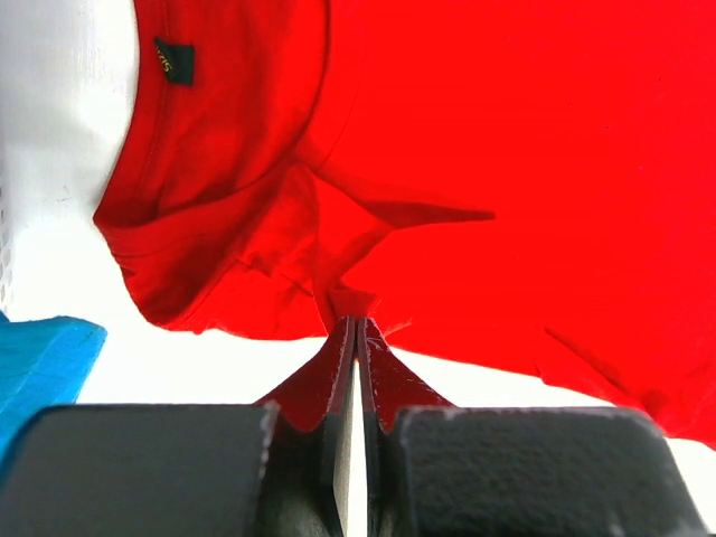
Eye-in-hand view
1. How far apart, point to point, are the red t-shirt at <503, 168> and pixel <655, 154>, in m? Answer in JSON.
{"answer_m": 0.098}
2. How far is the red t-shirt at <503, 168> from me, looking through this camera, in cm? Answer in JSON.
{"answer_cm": 24.6}
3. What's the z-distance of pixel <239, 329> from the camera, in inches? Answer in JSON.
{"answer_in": 9.6}
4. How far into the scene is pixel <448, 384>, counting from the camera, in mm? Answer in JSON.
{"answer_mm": 316}
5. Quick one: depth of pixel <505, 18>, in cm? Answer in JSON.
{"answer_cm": 21.2}
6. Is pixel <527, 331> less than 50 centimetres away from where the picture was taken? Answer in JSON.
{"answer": true}
